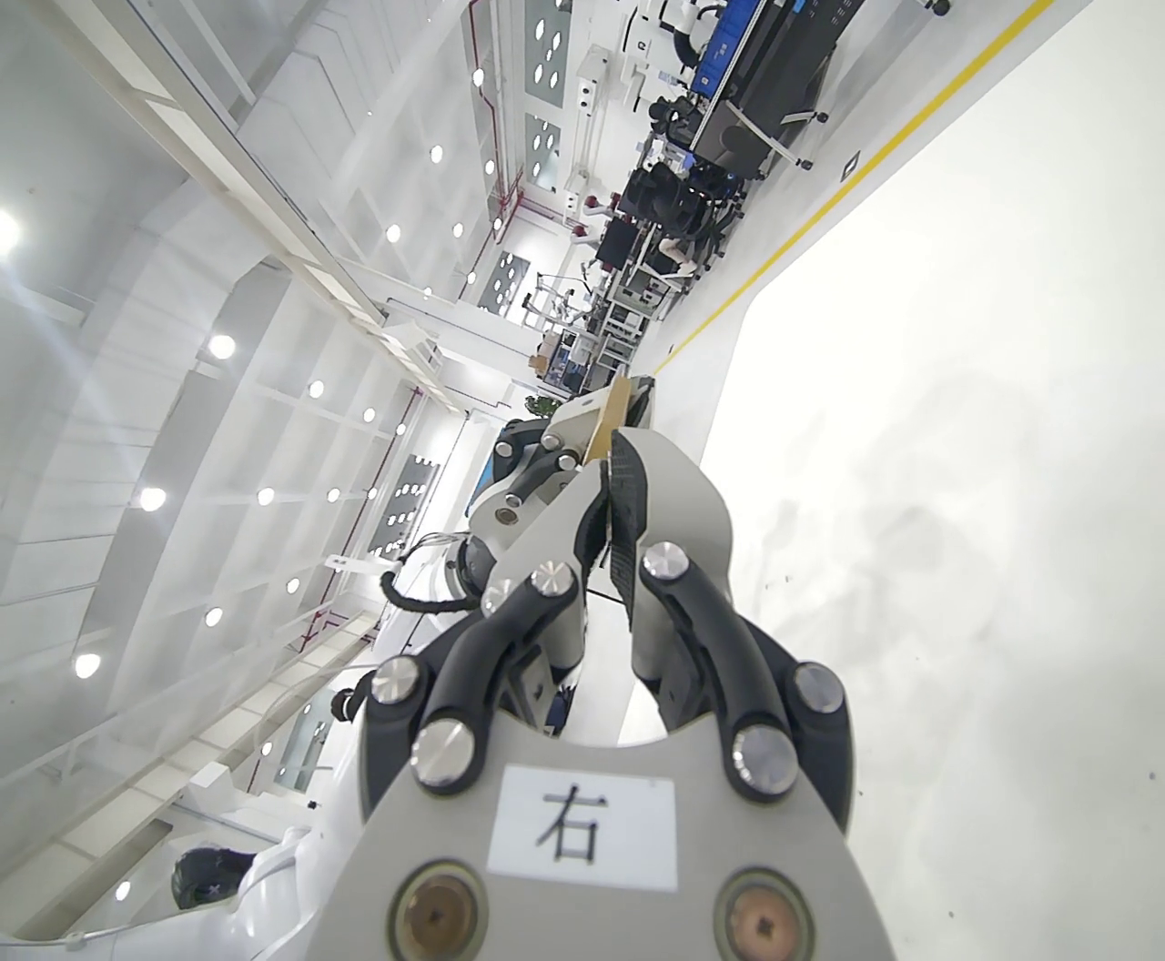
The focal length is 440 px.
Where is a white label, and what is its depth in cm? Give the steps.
Location: (560, 825)
Edges: (495, 819), (675, 836)
Apparent span = sqrt((675 - 495)^2 + (836 - 819)^2) = 181 px
Real span: about 2.4 cm
Distance = focal length * real span / apparent span = 440 * 2.4 / 181 = 5.8 cm
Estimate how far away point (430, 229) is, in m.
6.05
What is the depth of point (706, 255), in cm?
441.2
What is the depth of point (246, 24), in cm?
283.6
